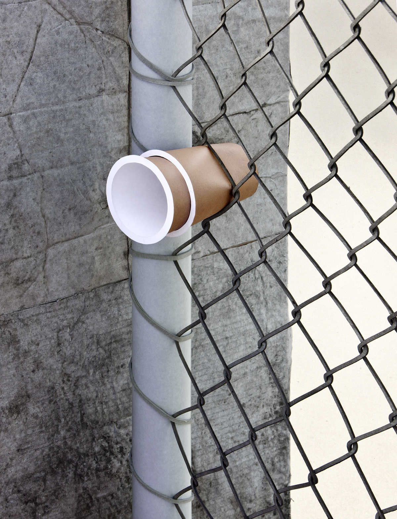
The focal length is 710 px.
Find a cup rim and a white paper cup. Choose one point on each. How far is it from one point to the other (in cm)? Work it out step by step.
Cup rim: pixel (164, 186), depth ~ 60.5 cm
White paper cup: pixel (144, 198), depth ~ 66.9 cm
Difference in the image plane ~ 2.2 cm
Depth difference = 66.9 - 60.5 = 6.4 cm
Straight-line distance = sqrt(difference in the image plane**2 + depth difference**2) = sqrt(2.2**2 + 6.4**2) = 6.8 cm
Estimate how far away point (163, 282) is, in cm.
69.1
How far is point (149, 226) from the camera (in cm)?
65.8
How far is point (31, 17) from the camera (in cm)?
88.4
